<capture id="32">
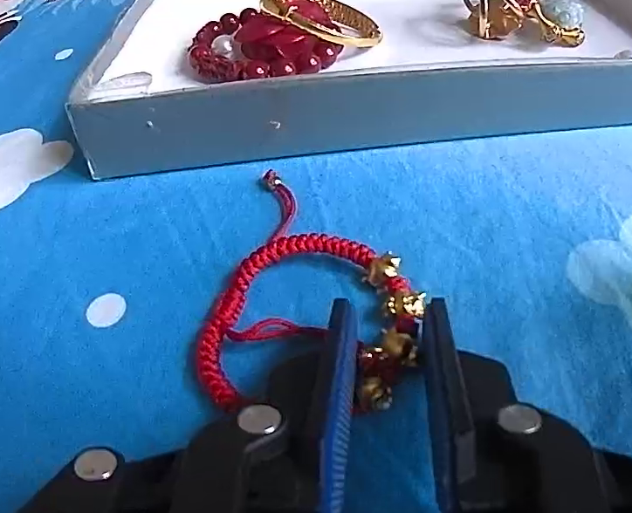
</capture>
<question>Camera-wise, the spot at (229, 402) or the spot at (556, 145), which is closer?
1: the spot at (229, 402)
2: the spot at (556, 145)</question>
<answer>1</answer>
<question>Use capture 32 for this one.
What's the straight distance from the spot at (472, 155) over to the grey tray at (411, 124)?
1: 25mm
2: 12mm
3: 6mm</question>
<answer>1</answer>
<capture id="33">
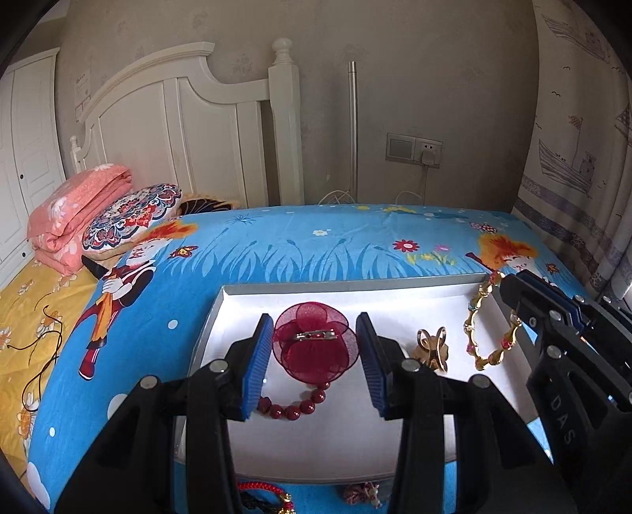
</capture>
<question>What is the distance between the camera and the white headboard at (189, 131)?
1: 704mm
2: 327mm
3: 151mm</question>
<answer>1</answer>
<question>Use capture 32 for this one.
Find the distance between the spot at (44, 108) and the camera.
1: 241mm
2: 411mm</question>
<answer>1</answer>
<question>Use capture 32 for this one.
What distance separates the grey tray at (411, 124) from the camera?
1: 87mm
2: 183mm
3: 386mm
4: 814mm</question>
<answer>2</answer>
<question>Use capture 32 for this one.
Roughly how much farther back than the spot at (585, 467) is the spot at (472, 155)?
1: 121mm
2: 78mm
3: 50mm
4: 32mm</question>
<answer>1</answer>
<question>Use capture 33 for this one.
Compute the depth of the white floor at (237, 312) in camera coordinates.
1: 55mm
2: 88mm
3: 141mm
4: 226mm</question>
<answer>4</answer>
